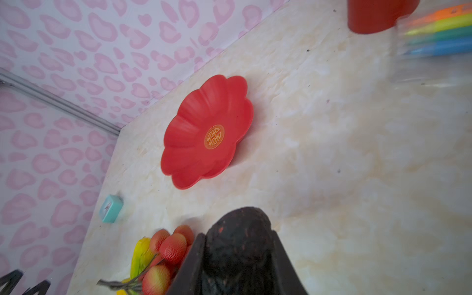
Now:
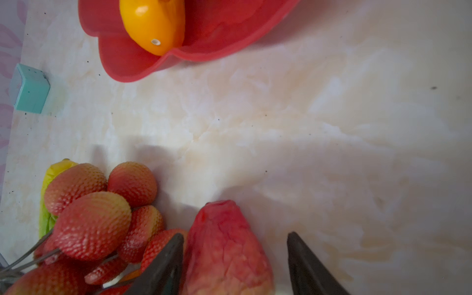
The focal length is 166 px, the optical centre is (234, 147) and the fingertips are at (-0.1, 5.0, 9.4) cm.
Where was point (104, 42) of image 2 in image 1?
[174, 176]
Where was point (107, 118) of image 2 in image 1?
[163, 211]
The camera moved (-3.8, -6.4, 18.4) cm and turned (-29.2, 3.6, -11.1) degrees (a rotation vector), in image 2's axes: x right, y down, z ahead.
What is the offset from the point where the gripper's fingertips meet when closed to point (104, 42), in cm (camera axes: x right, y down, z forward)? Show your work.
Match in image 1: (174, 176)
Lens distortion: small
Corrected for the turn = (174, 176) rotated by (29.2, -3.6, 11.1) degrees = (161, 74)
Parallax in x = 161 − 104 = 57 px
Pixels from centre = 161 − 234 = -73 px
Depth = (focal length × move right − pixels from centre × move ahead) ÷ parallax = (166 × (-3.8) − (-73) × 18.4) ÷ 57 = (-630.8 − (-1343.2)) ÷ 57 = 712.4 ÷ 57 = 12.5 cm
Right of the camera ≈ -9.9 cm
Down from the camera ≈ -7.5 cm
From the fingertips = (right, down, depth) − fingertips = (-9.9, -7.5, 12.5) − (-0.1, 5.0, 9.4) = (-9.8, -12.5, 3.1) cm
Between the fingers? no
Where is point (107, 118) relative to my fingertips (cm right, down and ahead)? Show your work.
Match in image 1: (163, 211)
Lens distortion: small
Corrected for the turn = (163, 211) rotated by (29.2, -3.6, 11.1) degrees = (151, 109)
Parallax in x = 151 − 107 = 44 px
Pixels from centre = 151 − 234 = -83 px
Depth = (focal length × move right − pixels from centre × move ahead) ÷ parallax = (166 × (-3.8) − (-83) × 18.4) ÷ 44 = (-630.8 − (-1527.2)) ÷ 44 = 896.4 ÷ 44 = 20.4 cm
Right of the camera ≈ -15.7 cm
Down from the camera ≈ -3.4 cm
From the fingertips = (right, down, depth) − fingertips = (-15.7, -3.4, 20.4) − (-0.1, 5.0, 9.4) = (-15.6, -8.4, 11.0) cm
Between the fingers? no
